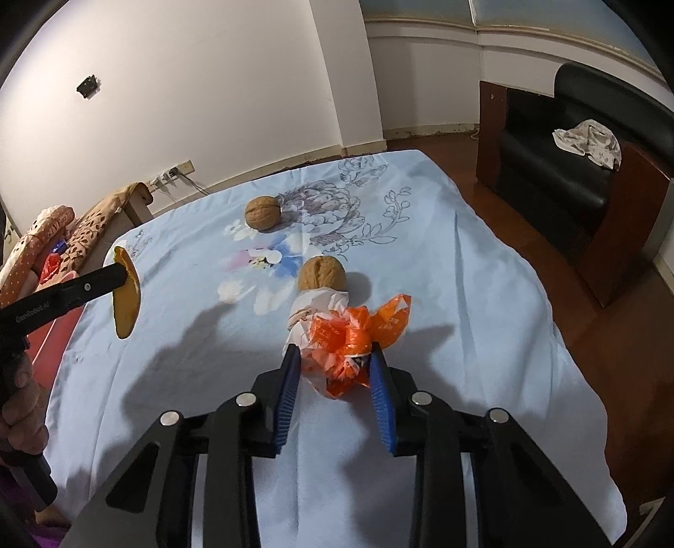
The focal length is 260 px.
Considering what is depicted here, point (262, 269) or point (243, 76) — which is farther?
point (243, 76)

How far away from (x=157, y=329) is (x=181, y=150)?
5.471 feet

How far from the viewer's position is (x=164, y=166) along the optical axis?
1.34 meters

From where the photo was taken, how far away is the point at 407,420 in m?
0.07

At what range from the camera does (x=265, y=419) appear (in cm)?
7.1

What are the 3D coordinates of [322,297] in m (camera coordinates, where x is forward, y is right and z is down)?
(0.133, -0.006, 0.006)

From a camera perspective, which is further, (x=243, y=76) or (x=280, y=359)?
(x=243, y=76)

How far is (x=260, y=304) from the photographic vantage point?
0.645 ft

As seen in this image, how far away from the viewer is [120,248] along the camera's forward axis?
0.478 feet

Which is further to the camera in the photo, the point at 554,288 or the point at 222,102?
the point at 222,102

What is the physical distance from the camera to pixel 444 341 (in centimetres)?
14.5

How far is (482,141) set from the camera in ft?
3.00

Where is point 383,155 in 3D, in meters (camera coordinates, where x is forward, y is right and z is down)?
(0.300, 0.063, -0.168)

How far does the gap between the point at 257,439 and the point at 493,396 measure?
12.0cm

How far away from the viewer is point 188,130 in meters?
1.23

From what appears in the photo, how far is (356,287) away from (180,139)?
1.75m

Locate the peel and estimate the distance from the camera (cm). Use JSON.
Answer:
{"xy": [125, 295], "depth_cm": 15.1}

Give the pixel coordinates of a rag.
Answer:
(590, 141)

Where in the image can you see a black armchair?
(590, 169)

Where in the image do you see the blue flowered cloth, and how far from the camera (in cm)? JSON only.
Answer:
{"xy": [442, 261], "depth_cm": 18.2}

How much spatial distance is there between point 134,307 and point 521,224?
4.094ft
